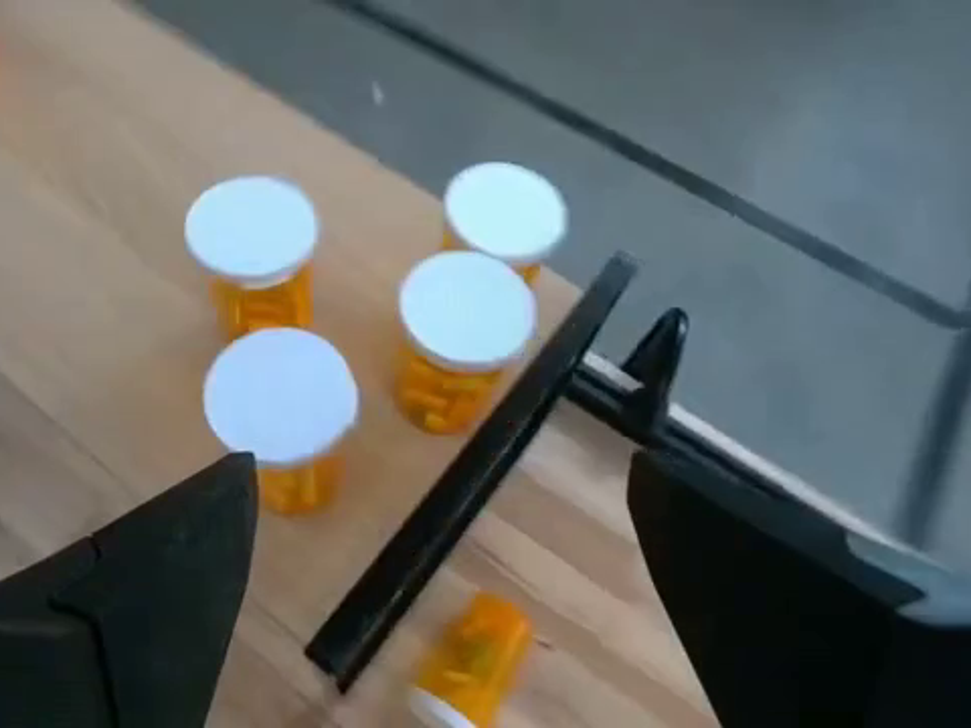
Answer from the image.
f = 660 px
If you stood behind the camera looking the way it points, which hand would be on the side of the white cap located at (282, 395): right or left?
Answer:
left
If the image gets a direction arrow showing which way the gripper must move to reach the white cap located at (282, 395), does it point right or left?
Answer:
left
